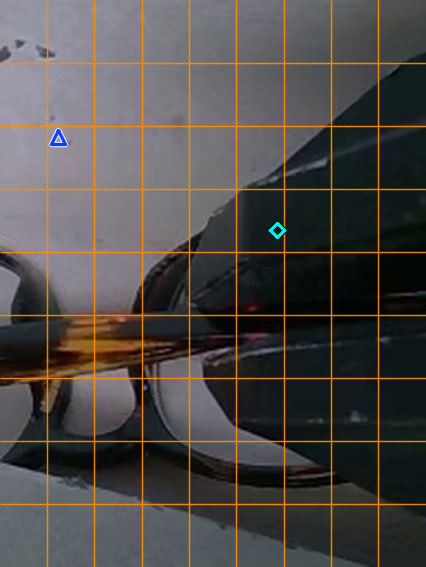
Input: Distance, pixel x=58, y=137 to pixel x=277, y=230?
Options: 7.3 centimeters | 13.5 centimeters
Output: 7.3 centimeters
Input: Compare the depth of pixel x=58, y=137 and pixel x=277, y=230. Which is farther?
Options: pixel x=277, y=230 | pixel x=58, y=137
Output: pixel x=58, y=137
